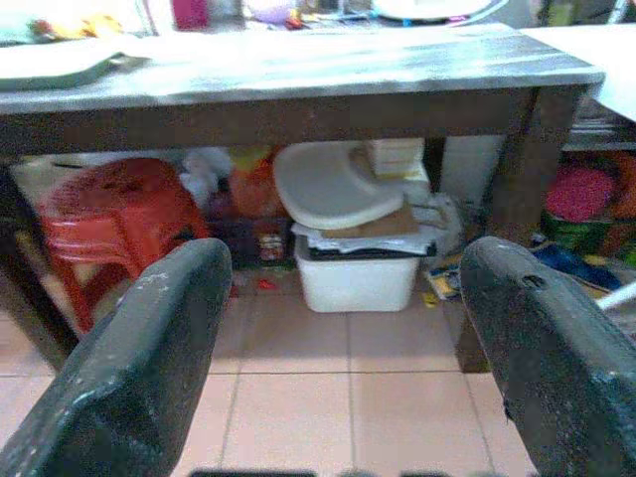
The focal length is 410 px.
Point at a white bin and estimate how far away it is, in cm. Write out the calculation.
Pixel: (341, 285)
Endpoints: (300, 272), (411, 293)
Size in pixels = √((411 - 300)² + (293 - 272)²) = 113 px
Physical size ≈ 30.2 cm
Distance = focal length · physical size / size in pixels = 410 · 30.2 / 113 = 109.6 cm
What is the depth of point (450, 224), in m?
1.101
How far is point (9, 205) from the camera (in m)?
1.044
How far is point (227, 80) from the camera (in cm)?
55.5
